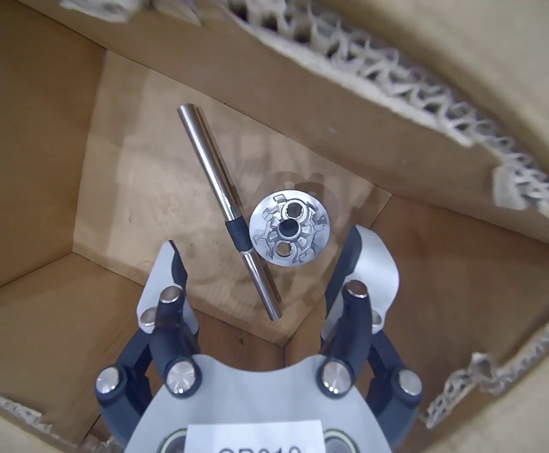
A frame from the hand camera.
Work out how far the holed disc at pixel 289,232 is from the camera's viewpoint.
Roughly 0.157 m.
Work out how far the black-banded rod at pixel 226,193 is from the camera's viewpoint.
The camera is 0.192 m from the black-banded rod at pixel 226,193.
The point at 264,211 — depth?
Around 0.152 m.
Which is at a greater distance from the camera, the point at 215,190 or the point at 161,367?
Farther: the point at 215,190
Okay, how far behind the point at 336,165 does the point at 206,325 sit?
About 0.055 m further away.
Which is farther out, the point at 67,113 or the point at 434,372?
The point at 67,113, it's more distant.
